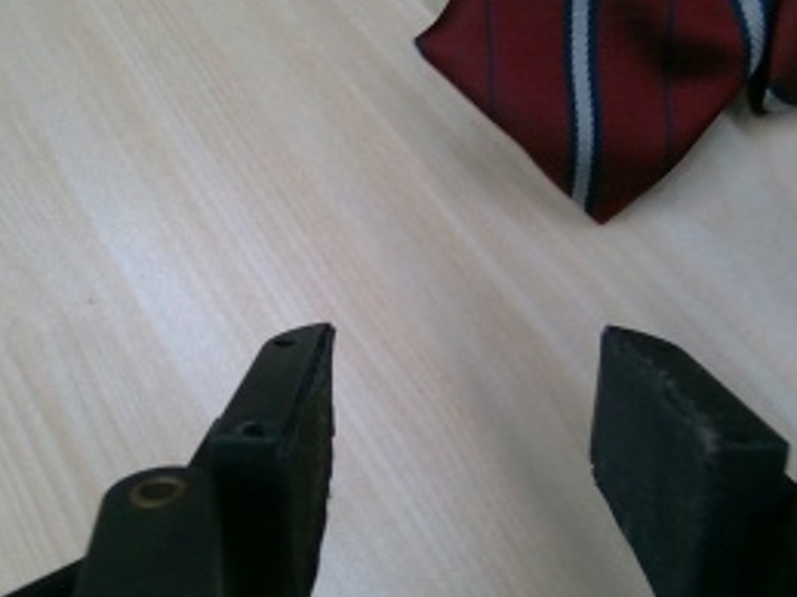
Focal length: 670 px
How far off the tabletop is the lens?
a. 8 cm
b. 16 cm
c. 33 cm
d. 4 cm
b
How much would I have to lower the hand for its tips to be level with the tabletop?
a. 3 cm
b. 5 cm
b
